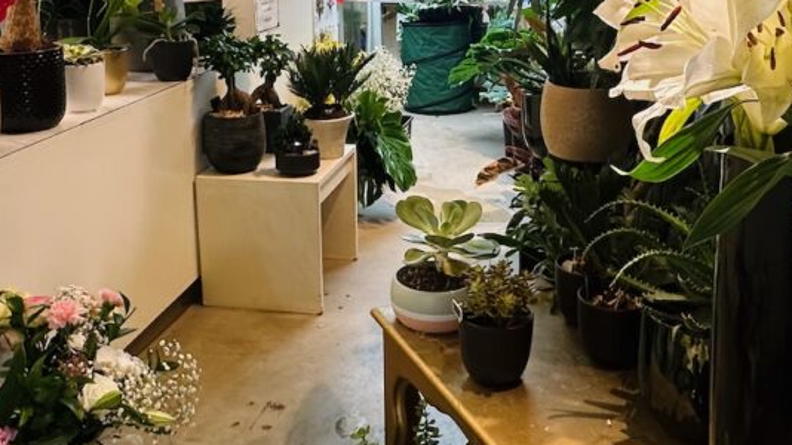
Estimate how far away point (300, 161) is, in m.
2.855
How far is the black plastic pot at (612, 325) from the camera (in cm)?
141.4
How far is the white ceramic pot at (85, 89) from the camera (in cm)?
225.4
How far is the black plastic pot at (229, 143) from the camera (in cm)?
285.5
